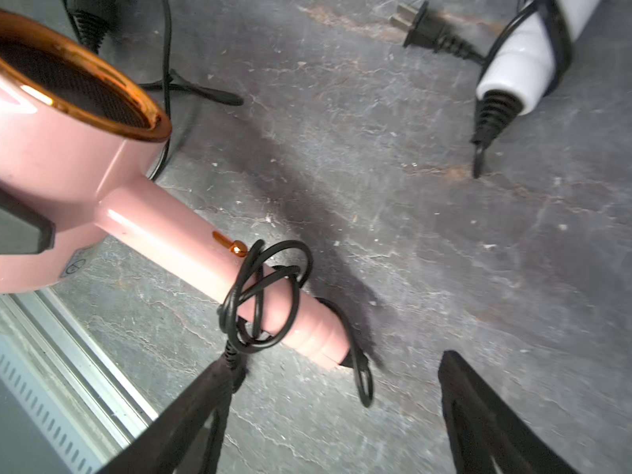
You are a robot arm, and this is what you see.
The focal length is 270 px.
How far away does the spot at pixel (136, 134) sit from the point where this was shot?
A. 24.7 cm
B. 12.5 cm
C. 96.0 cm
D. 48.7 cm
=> B. 12.5 cm
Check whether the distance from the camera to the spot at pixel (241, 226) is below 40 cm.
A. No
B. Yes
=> B. Yes
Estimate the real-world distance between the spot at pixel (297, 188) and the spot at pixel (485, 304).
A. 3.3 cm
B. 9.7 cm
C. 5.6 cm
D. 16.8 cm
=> D. 16.8 cm
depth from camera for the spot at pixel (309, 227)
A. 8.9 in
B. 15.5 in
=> A. 8.9 in
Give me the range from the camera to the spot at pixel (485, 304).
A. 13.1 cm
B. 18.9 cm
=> B. 18.9 cm
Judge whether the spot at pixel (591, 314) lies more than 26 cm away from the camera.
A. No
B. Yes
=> A. No
